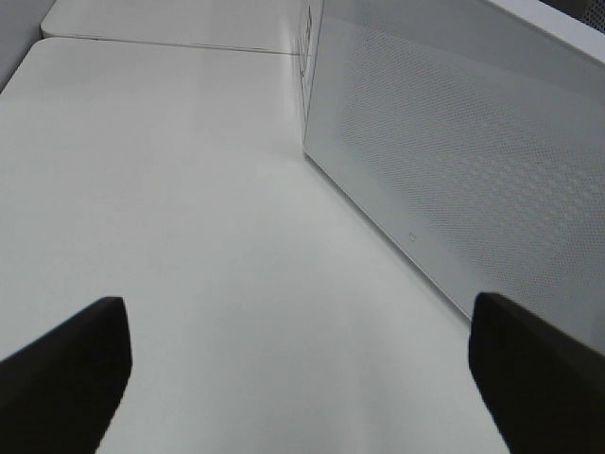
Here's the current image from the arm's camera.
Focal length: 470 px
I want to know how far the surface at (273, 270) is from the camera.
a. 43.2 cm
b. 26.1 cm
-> a.
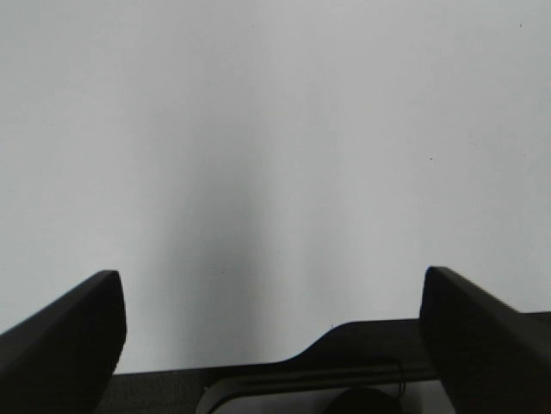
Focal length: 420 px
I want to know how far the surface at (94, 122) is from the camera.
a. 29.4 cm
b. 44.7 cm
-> a.
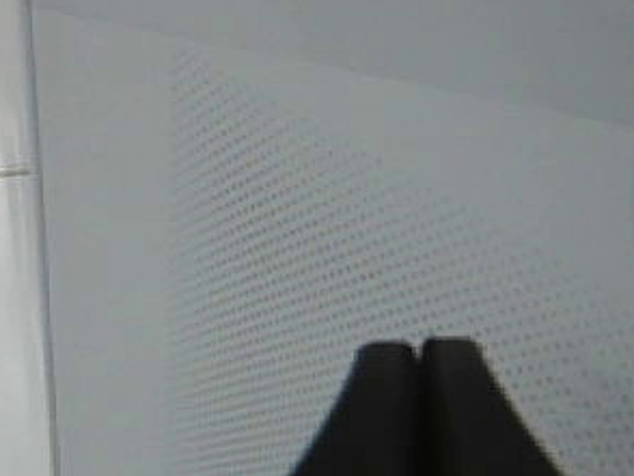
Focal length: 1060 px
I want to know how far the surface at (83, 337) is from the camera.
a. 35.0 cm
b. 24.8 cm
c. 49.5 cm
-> b.
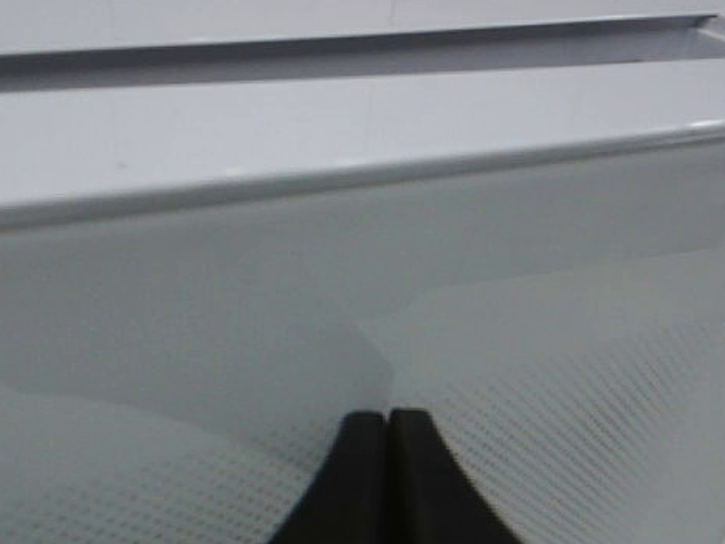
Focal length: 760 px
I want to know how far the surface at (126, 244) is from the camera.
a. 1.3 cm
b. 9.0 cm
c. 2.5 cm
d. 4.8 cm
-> b.
